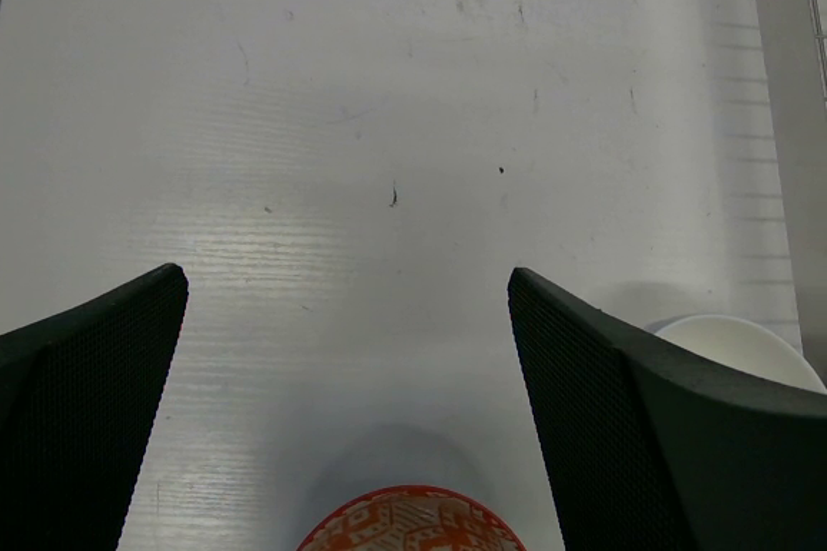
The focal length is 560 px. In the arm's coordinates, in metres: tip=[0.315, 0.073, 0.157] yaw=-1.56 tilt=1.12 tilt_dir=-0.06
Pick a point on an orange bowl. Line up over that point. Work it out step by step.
Orange bowl: at (412, 518)
Where the gripper would land: (316, 310)
Offset right in the image ≈ 0.037 m
Offset up in the image ≈ -0.086 m
Image right, in the arm's axes = (cos(yaw), sin(yaw)) = (cos(-1.56), sin(-1.56)) = (0.011, -1.000)
Image up, in the arm's axes = (-sin(yaw), cos(yaw)) = (1.000, 0.011)
Move = offset right × image right + offset up × image up = 0.037 × (0.011, -1.000) + (-0.086) × (1.000, 0.011) = (-0.086, -0.038) m
New position = tip + move = (0.315, 0.073) + (-0.086, -0.038) = (0.229, 0.035) m
Length of the move = √((-0.086)² + (-0.038)²) = 0.094 m
Lined up to begin with (within 0.02 m)? 0.094 ≥ 0.02, so no
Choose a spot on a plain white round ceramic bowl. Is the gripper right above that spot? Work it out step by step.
Plain white round ceramic bowl: at (733, 342)
Where the gripper would land: (316, 310)
Offset right in the image ≈ 0.202 m
Offset up in the image ≈ -0.016 m
Image right, in the arm's axes = (cos(yaw), sin(yaw)) = (cos(-1.56), sin(-1.56)) = (0.011, -1.000)
Image up, in the arm's axes = (-sin(yaw), cos(yaw)) = (1.000, 0.011)
Move = offset right × image right + offset up × image up = 0.202 × (0.011, -1.000) + (-0.016) × (1.000, 0.011) = (-0.014, -0.202) m
New position = tip + move = (0.315, 0.073) + (-0.014, -0.202) = (0.301, -0.129) m
Length of the move = √((-0.014)² + (-0.202)²) = 0.202 m
Lined up (within 0.02 m)? 0.202 ≥ 0.02, so no
